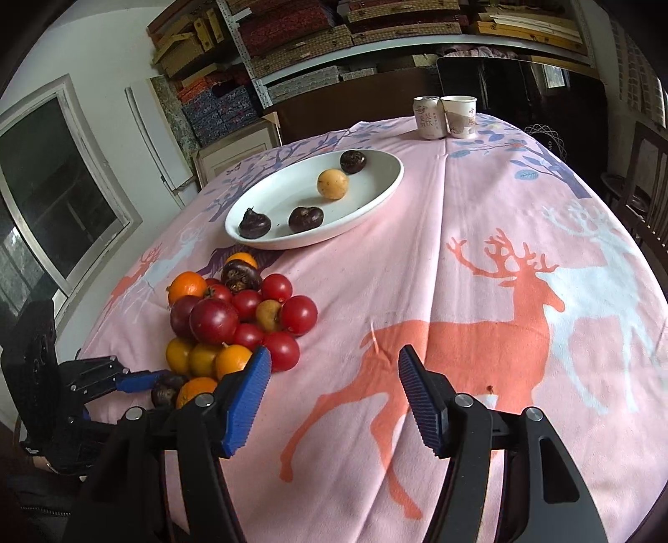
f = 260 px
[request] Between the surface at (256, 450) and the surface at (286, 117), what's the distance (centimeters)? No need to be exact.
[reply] 145
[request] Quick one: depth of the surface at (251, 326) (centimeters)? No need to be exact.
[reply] 20
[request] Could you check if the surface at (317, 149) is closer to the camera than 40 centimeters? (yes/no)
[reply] No
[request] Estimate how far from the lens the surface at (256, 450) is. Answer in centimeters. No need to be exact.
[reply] 14
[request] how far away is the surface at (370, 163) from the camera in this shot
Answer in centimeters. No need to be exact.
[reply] 37
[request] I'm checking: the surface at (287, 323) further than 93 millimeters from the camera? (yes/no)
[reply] Yes
